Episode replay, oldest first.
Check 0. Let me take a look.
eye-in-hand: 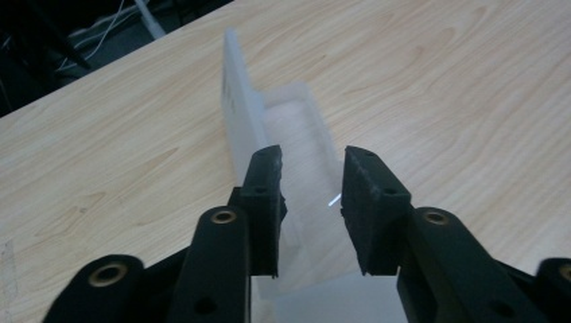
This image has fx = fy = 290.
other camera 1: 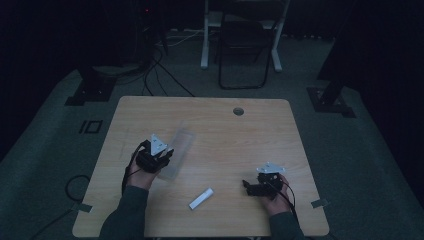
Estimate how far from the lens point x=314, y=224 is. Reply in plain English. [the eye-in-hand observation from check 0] The estimated depth of point x=314, y=224 from the camera is 20.3 cm.
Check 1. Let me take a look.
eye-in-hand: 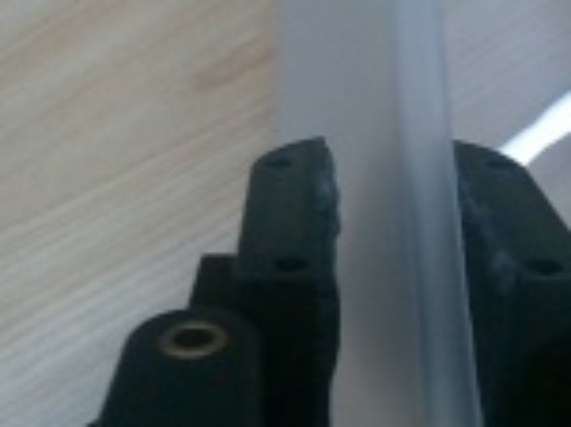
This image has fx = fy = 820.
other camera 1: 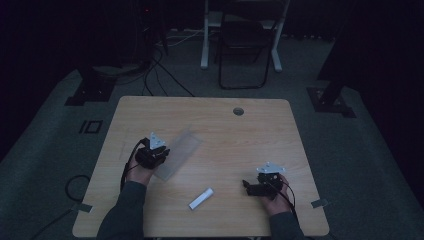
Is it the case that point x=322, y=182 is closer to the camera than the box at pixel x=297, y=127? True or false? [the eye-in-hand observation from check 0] true
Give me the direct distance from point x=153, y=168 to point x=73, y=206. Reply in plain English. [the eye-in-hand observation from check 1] Measured point to point, point x=153, y=168 and point x=73, y=206 are 2.0 cm apart.
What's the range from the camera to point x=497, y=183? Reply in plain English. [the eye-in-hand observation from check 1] The z-distance from the camera to point x=497, y=183 is 9.4 cm.
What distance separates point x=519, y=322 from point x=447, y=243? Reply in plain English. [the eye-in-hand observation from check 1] Straight-line distance, point x=519, y=322 to point x=447, y=243: 1.6 cm.
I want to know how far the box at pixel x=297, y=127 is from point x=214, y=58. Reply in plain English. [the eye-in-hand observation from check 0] Going straight from the box at pixel x=297, y=127 to point x=214, y=58 covers 14.7 cm.
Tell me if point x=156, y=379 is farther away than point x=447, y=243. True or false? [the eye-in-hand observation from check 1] false
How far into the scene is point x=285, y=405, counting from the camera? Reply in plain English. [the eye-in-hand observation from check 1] The z-distance from the camera to point x=285, y=405 is 8.2 cm.
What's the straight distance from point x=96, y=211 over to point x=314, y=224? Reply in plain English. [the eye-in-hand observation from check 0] Measured point to point, point x=96, y=211 and point x=314, y=224 are 18.0 cm apart.
